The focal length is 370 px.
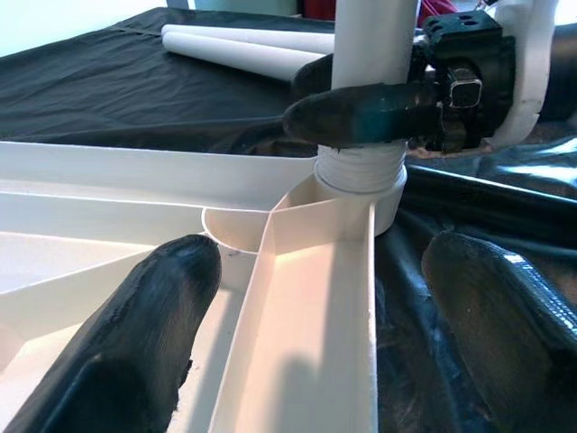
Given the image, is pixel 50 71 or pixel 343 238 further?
pixel 50 71

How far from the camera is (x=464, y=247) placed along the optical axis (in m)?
0.085

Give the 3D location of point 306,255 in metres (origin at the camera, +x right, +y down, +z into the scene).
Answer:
(0.008, 0.024, 0.224)

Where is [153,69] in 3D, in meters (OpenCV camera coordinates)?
(-0.193, -0.204, 0.512)

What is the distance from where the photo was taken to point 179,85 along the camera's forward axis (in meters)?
0.457

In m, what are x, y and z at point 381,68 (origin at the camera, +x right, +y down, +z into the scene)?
(0.042, -0.070, 0.174)

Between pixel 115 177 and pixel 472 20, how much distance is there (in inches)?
9.74

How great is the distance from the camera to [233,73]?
466mm

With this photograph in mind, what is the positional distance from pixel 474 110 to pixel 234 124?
0.222 meters

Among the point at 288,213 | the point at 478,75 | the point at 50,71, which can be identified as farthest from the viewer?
the point at 50,71

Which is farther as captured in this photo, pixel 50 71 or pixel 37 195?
pixel 50 71

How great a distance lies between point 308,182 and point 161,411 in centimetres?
17.9

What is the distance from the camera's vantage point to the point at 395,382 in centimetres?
17.5

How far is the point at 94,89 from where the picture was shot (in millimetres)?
474

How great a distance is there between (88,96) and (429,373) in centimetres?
48.0

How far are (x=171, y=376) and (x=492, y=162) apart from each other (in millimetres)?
293

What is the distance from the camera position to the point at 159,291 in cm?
7.1

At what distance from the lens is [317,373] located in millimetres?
168

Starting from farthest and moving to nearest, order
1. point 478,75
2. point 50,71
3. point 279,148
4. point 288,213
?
point 50,71 → point 279,148 → point 288,213 → point 478,75

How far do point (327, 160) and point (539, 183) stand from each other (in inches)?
6.47

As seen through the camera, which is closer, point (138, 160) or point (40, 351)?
point (40, 351)

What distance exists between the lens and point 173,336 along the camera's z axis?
7.4 cm

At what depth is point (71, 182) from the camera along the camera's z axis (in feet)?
0.931
